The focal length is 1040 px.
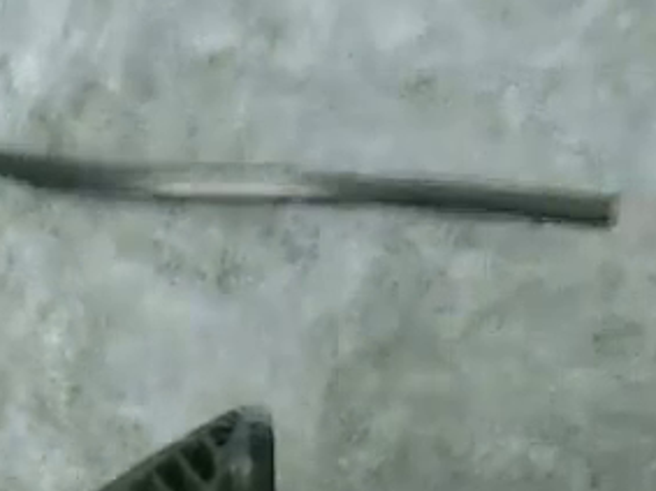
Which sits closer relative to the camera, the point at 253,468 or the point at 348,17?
the point at 253,468

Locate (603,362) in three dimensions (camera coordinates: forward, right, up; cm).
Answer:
(18.2, 4.8, -2.1)

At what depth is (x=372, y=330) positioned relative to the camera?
0.175 m

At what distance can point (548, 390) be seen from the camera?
17.8 cm

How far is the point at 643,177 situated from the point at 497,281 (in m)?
0.037

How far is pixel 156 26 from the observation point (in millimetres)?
184

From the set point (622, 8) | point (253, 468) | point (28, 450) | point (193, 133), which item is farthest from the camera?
point (622, 8)

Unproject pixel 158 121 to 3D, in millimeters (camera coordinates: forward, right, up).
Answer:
(178, -29, 21)

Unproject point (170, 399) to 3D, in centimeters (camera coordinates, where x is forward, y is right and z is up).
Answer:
(16.5, -2.5, -2.4)

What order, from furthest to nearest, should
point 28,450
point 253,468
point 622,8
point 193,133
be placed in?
1. point 622,8
2. point 193,133
3. point 28,450
4. point 253,468

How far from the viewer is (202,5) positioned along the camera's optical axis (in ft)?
0.614

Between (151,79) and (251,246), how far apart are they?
34 mm

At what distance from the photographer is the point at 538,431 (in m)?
0.176

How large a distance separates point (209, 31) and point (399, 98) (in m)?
0.036

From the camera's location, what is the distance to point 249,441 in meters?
0.118

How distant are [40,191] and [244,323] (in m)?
0.039

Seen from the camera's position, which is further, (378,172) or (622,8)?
(622,8)

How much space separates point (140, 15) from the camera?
0.184 metres

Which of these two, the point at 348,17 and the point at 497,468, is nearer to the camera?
the point at 497,468

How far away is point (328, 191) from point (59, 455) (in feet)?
0.202

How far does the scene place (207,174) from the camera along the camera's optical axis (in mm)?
177

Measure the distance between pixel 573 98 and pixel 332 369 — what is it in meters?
0.071

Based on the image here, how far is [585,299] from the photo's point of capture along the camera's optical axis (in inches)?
7.26
